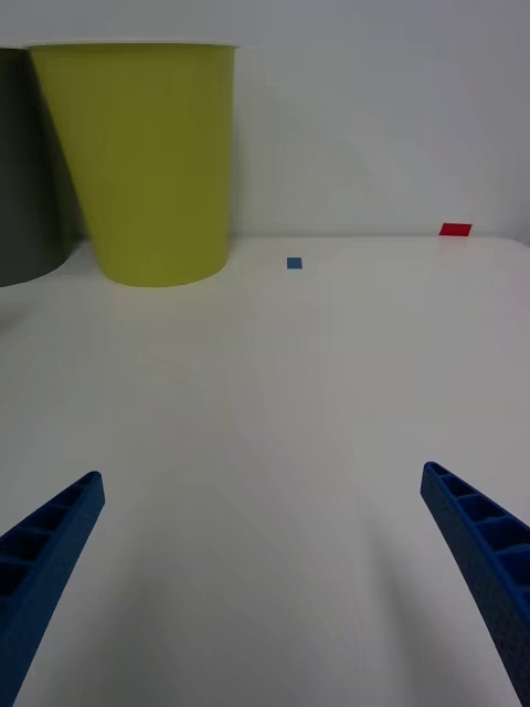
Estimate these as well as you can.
Query: Order the gray bin at (23, 167) and the light green bin at (145, 167) by distance to the camera: which is closest?
Result: Looks like the light green bin.
Query: Depth reading at the spot at pixel (371, 429) (cm)?
Result: The depth is 29 centimetres.
Query: Work out how far the gray bin at (23, 167) is from the spot at pixel (178, 381). Use cm.
Result: About 33 centimetres apart.
Query: I need the actual distance from the light green bin at (145, 167) to the spot at pixel (198, 388), not the on-screen one. Use cm.
Result: Just about 23 centimetres.
Query: Give the depth of the spot at pixel (292, 167) relative to the camera. Use cm.
Result: 58 centimetres or so.
Query: Identify the one closer to the camera: the spot at pixel (198, 388) or the spot at pixel (85, 248).
Result: Pretty sure it's the spot at pixel (198, 388).
